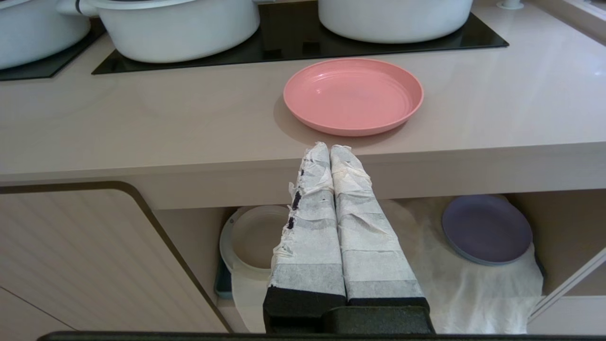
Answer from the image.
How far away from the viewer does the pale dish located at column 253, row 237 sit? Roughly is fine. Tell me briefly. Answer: Its depth is about 0.81 meters.
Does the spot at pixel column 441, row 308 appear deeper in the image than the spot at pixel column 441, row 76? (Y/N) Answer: Y
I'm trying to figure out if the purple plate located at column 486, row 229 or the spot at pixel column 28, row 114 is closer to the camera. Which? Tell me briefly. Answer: the spot at pixel column 28, row 114
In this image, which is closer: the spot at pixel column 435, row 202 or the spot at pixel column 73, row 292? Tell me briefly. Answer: That would be the spot at pixel column 73, row 292.
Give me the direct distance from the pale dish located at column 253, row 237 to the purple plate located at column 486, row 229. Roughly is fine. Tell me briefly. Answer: It's about 0.59 meters.
